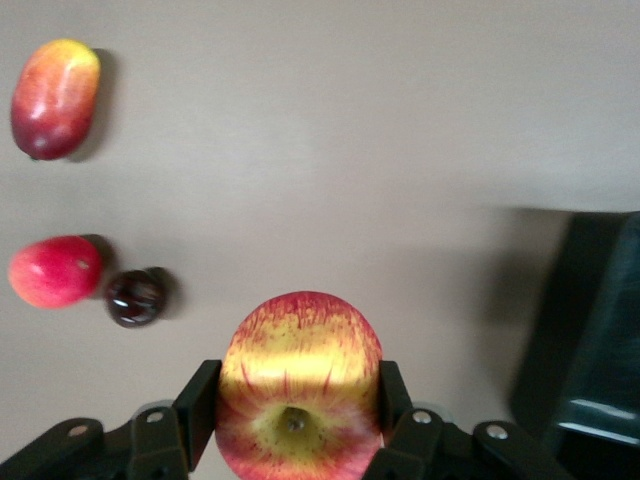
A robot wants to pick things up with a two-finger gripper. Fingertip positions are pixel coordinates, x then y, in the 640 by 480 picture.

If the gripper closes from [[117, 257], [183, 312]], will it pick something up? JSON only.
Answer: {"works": true}

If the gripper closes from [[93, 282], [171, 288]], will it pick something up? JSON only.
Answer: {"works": false, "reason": "blocked"}

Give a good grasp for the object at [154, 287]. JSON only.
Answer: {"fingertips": [[123, 261], [163, 327]]}

